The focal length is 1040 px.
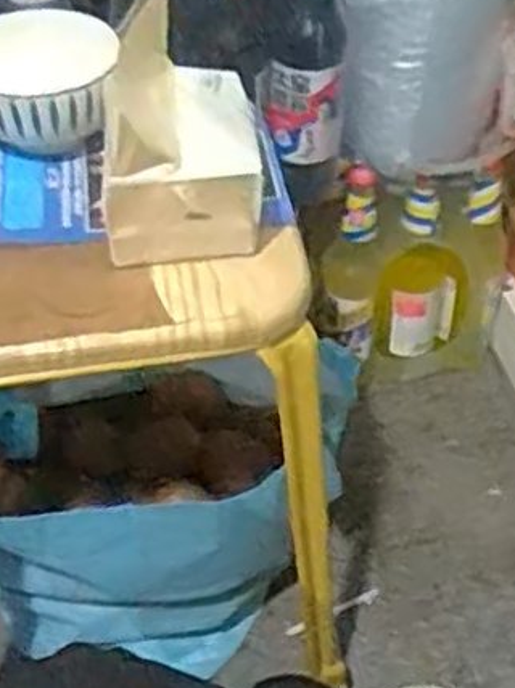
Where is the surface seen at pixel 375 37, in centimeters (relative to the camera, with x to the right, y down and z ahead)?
(10.4, -26.8, 91.3)

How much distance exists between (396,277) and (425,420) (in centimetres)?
16.7

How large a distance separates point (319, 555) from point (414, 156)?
0.44 m

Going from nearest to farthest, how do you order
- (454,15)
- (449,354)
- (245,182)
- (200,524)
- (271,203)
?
(245,182)
(271,203)
(200,524)
(454,15)
(449,354)

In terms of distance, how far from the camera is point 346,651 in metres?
0.96

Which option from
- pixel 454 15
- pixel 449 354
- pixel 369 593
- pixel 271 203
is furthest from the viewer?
pixel 449 354

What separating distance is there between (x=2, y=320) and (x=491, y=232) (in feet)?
2.09

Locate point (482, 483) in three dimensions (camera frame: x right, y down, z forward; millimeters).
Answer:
(241, 150, 1101)

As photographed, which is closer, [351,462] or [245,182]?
[245,182]

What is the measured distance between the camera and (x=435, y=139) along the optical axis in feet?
3.37

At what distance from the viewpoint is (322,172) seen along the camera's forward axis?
101.8cm

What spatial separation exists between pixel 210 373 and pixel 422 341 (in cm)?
32.8

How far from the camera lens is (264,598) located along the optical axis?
981 millimetres

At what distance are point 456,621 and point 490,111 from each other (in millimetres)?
496

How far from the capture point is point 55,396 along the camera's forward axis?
92.7 cm

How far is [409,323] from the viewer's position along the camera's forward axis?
115.1 cm

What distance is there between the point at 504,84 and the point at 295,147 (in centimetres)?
22.9

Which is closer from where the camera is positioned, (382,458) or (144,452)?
(144,452)

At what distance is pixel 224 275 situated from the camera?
0.64 m

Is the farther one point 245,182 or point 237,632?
point 237,632

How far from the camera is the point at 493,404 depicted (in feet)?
3.79

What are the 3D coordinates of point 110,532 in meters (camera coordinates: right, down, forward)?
(-0.109, 0.141, 0.782)

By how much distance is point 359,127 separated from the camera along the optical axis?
1.00 meters
